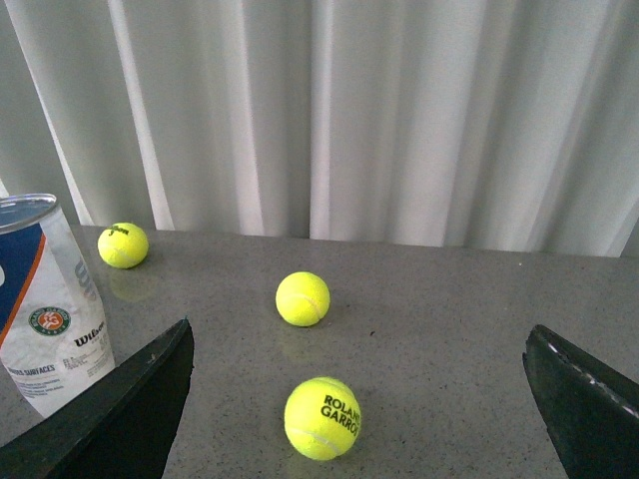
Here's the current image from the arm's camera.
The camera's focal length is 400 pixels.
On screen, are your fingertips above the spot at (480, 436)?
yes
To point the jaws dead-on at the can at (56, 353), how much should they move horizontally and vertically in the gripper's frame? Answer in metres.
left: 0.213 metres, down: 0.157 metres
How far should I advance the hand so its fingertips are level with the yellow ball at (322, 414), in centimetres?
about 13.8 centimetres
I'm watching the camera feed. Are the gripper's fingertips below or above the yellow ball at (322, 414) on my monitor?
above
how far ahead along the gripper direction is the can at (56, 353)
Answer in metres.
about 0.145 metres
